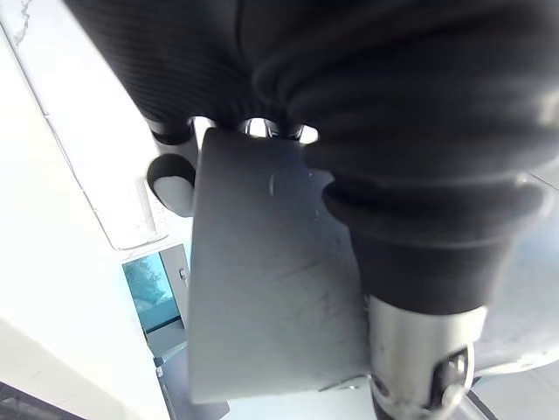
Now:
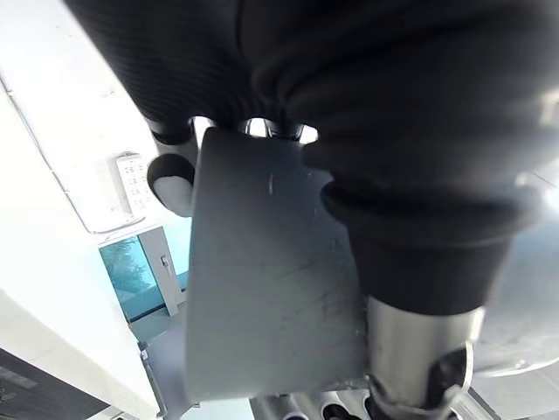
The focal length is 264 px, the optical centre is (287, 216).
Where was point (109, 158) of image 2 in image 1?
[137, 179]
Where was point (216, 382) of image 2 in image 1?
moved
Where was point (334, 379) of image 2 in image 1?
moved
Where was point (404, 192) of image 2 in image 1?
on the gripper
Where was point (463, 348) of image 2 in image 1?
on the gripper
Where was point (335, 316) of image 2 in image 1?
moved
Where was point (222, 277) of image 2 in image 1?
moved
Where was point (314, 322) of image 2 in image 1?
moved
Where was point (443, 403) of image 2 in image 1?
on the gripper
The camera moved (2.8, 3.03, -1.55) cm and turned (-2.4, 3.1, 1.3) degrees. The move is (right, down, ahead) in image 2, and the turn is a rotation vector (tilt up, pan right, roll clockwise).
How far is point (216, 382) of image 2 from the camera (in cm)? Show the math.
Same point in image 1: it moved, so can't triangulate
Estimated depth ≈ 7.9 cm
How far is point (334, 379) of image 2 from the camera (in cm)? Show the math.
Same point in image 1: it moved, so can't triangulate
Estimated depth ≈ 8.3 cm
